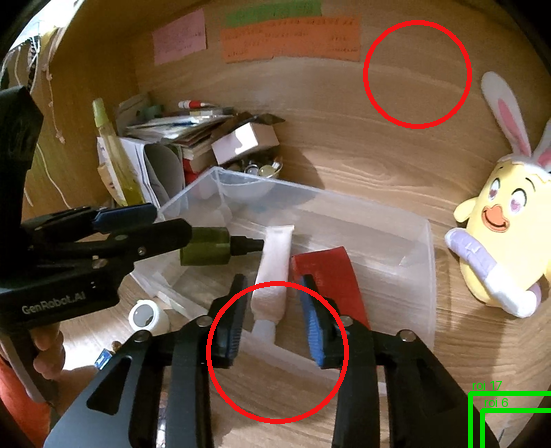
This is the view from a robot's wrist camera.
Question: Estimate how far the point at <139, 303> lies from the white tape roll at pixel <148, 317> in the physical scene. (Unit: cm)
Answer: 1.7

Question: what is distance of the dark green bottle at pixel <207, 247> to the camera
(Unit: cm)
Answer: 20.2

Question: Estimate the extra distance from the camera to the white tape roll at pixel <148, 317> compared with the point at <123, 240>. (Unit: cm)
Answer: 8.8

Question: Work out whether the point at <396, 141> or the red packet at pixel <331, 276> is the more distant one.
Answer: point at <396, 141>

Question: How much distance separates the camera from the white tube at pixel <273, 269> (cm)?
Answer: 21.7

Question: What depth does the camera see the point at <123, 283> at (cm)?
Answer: 22.3

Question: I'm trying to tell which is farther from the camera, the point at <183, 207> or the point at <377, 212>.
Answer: point at <183, 207>

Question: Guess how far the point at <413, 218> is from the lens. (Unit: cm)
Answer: 17.5

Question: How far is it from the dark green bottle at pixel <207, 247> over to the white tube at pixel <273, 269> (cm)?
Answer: 7.2

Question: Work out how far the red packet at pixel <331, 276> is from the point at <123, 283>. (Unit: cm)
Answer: 25.3

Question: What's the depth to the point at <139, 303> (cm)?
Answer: 17.6

